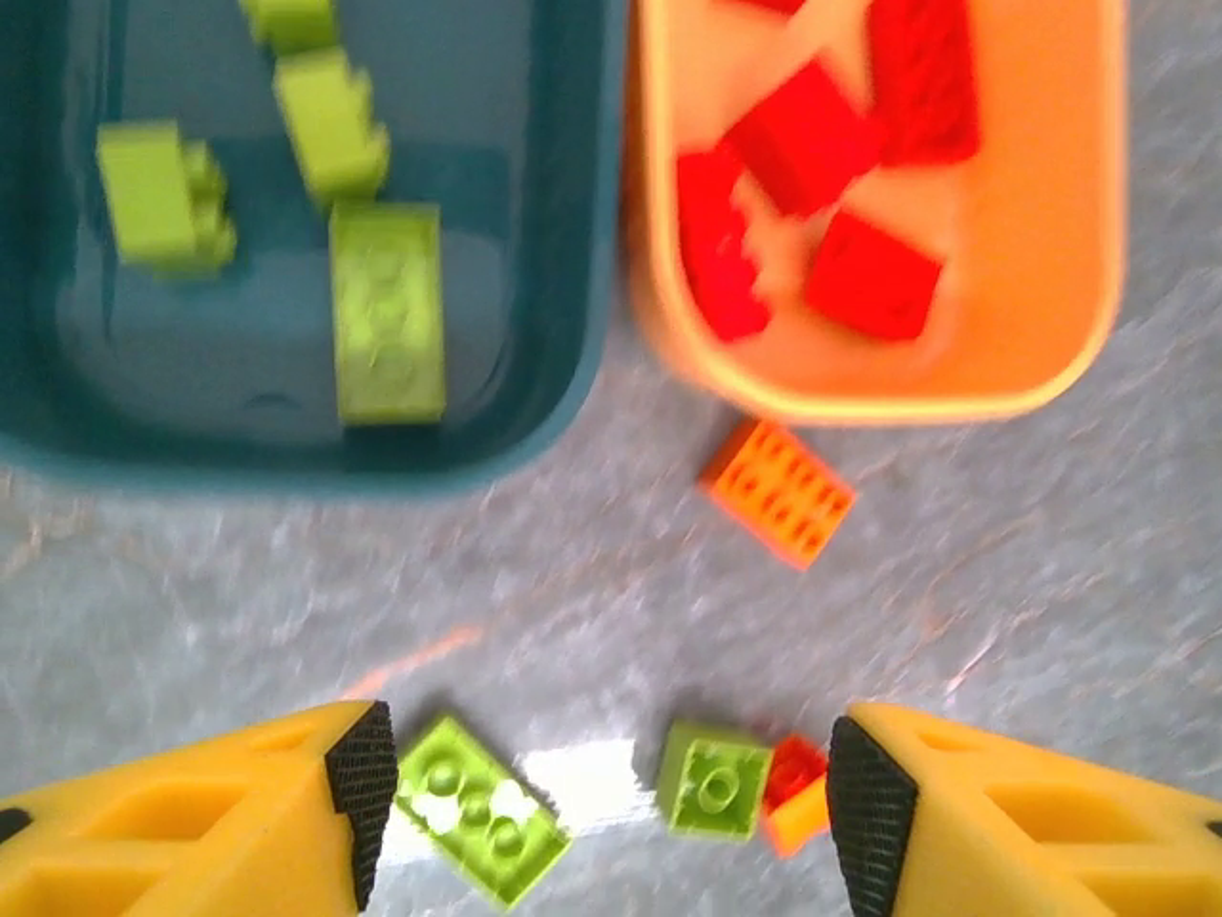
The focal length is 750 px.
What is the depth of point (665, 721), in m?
0.277
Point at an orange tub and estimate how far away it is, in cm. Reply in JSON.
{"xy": [1024, 220], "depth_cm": 27.4}
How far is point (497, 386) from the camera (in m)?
0.250
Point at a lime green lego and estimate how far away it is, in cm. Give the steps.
Location: (455, 793)
Edges: (412, 749), (541, 877)
Span in pixels = √((541 - 412)² + (877 - 749)²) = 182 px
Actual span ≈ 6.3 cm
Distance from the camera = focal length · actual span / span in pixels = 750 · 6.3 / 182 = 26.0 cm
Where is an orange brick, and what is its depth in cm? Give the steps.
Location: (766, 478)
Edges: (726, 445), (831, 533)
Span in pixels = √((831 - 726)² + (533 - 445)²) = 137 px
Actual span ≈ 5.0 cm
Distance from the camera = focal length · actual span / span in pixels = 750 · 5.0 / 137 = 27.4 cm
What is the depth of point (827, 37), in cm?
28.4
